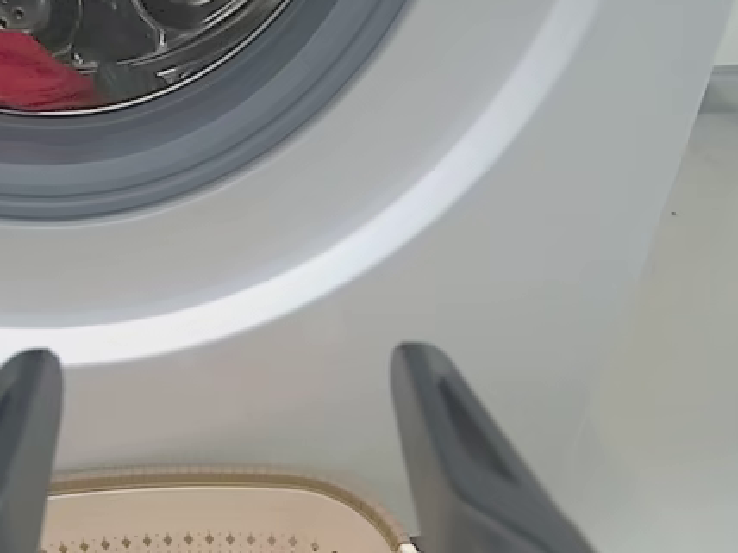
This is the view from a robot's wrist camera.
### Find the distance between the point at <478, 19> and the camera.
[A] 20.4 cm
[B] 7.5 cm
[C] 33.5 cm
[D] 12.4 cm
[C]

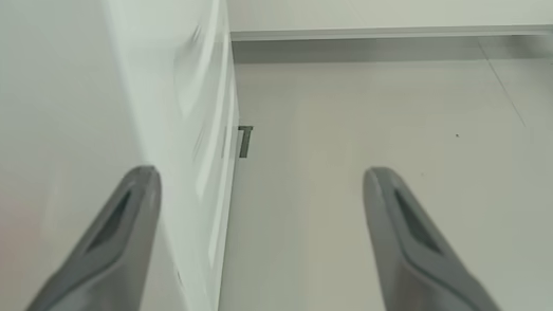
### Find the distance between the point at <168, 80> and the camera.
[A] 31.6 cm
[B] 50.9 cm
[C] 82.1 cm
[A]

